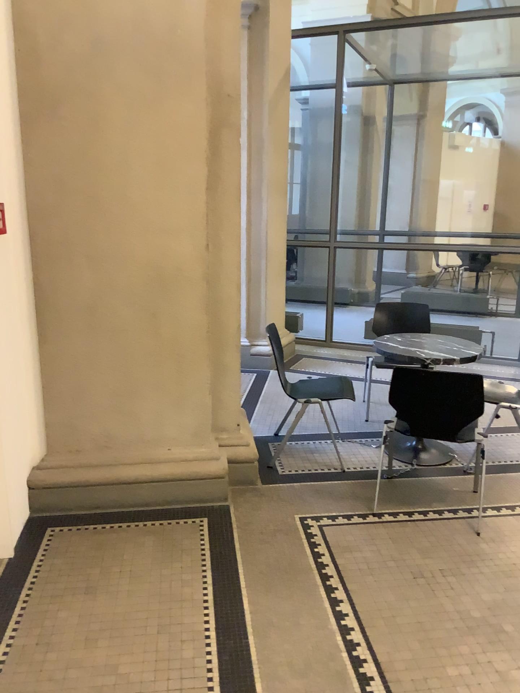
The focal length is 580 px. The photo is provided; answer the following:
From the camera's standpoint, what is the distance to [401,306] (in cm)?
457

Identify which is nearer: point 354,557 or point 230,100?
point 354,557

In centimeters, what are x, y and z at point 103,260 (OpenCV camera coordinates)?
(-76, -39, 281)

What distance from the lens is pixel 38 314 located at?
2850mm

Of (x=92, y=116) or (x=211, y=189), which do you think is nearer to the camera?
(x=92, y=116)

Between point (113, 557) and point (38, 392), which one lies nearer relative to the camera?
point (113, 557)

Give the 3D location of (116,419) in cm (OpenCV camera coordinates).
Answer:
(-74, 42, 300)

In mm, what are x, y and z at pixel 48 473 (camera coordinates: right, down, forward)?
(-1084, 696, 2967)

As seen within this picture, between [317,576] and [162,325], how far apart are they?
1.39m

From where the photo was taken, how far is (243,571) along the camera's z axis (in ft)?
8.18

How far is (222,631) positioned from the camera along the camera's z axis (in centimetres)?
215

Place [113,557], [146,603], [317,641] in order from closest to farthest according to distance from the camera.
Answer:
1. [317,641]
2. [146,603]
3. [113,557]

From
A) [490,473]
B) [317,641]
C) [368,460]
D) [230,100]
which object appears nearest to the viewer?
[317,641]

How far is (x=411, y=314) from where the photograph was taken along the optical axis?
14.5ft

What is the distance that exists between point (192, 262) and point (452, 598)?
74.5 inches

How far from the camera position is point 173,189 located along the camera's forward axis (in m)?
2.77

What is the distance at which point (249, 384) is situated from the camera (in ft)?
15.9

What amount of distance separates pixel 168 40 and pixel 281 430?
2.46 meters

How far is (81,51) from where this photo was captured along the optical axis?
102 inches

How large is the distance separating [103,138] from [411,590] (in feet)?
7.94

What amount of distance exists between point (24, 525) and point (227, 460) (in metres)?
1.14

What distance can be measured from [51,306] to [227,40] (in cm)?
156

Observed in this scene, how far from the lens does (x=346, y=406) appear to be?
4422mm
